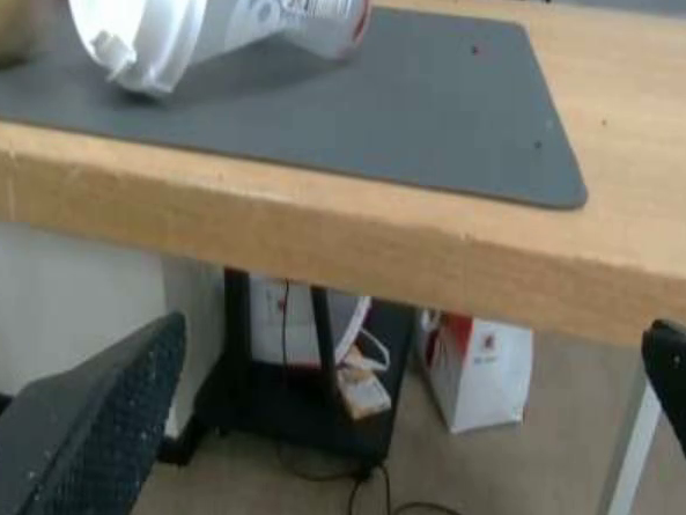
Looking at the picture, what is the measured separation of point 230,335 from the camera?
1.200m

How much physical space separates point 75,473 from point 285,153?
0.428 ft

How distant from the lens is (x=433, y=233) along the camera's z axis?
162 mm

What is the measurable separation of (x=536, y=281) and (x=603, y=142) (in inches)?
3.84

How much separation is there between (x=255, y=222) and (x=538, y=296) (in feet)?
0.285

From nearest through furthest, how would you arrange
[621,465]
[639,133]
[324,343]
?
[639,133] → [621,465] → [324,343]

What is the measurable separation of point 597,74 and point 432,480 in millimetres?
940

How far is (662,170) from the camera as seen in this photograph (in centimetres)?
20.6

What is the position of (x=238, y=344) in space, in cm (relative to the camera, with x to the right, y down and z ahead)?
(-22.2, 14.1, 120.3)

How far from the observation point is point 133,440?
0.309 feet

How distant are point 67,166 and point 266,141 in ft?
0.216

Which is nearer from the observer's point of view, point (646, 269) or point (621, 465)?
point (646, 269)

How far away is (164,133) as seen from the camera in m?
0.210

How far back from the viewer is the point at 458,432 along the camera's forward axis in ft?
4.249

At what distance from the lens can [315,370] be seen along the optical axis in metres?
1.290

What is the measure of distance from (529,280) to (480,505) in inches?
41.96

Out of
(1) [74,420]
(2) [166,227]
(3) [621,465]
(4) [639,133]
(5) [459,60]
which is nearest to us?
(1) [74,420]

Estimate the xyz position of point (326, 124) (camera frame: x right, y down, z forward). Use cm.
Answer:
(-0.6, -3.9, 22.6)

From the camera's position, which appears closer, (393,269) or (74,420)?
(74,420)

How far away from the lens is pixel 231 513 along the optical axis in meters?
1.076

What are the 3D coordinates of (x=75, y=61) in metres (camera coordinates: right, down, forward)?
(-0.132, -0.072, 0.286)

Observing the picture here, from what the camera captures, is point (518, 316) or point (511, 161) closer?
point (518, 316)

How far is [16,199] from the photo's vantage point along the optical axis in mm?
199
